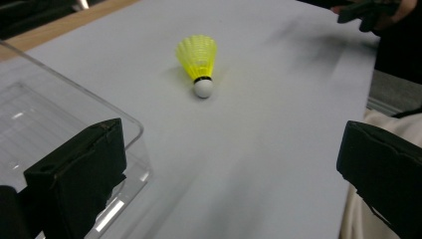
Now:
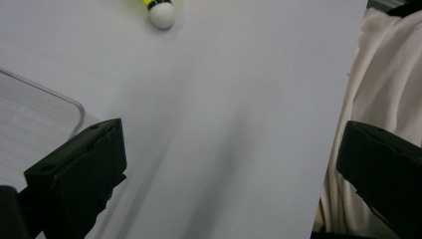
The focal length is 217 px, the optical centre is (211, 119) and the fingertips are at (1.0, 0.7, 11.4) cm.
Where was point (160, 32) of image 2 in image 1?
[199, 100]
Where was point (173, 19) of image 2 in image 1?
[211, 92]
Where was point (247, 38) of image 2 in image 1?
[267, 113]
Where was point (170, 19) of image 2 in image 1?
[209, 92]
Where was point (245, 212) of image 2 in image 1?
out of view
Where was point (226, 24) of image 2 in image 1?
[251, 102]
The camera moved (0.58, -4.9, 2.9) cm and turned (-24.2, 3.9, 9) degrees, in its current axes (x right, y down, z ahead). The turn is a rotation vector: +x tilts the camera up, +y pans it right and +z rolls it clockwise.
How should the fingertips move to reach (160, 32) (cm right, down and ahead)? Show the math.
Match in image 1: (199, 100)
Lens distortion: small
Corrected for the turn = (199, 100) rotated by (24.2, -3.9, -9) degrees = (170, 1)
Disparity in y = 1 − 32 = -31 px
Pixels from centre = 1 − 119 = -118 px
Depth = (focal length × move down − pixels from centre × move ahead) / disparity = (217 × (-4.9) − (-118) × 2.9) / (-31) = (-1063.3 − (-342.2)) / (-31) = -721.1 / (-31) = 23.3 cm
Right of the camera = (x − centre x) × depth / focal length = (160 − 211) × 23.3 / 217 = -5.5 cm
Down from the camera = (y − centre y) × depth / focal length = (32 − 119) × 23.3 / 217 = -9.3 cm
Offset = (right, down, depth) − fingertips = (-5.5, -9.3, 23.3) − (1.0, 0.7, 11.4) = (-6.5, -10.0, 11.9) cm
Between the fingers? no
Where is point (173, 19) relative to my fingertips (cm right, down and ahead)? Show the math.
Match in image 1: (211, 92)
Lens distortion: small
Corrected for the turn = (211, 92) rotated by (24.2, -3.9, -9) degrees = (182, -11)
Disparity in y = -11 − 19 = -30 px
Pixels from centre = -11 − 119 = -130 px
Depth = (focal length × move down − pixels from centre × move ahead) / disparity = (217 × (-4.9) − (-130) × 2.9) / (-30) = (-1063.3 − (-377)) / (-30) = -686.3 / (-30) = 22.9 cm
Right of the camera = (x − centre x) × depth / focal length = (173 − 211) × 22.9 / 217 = -4.0 cm
Down from the camera = (y − centre y) × depth / focal length = (19 − 119) × 22.9 / 217 = -10.6 cm
Offset = (right, down, depth) − fingertips = (-4.0, -10.6, 22.9) − (1.0, 0.7, 11.4) = (-5.0, -11.3, 11.5) cm
Between the fingers? no
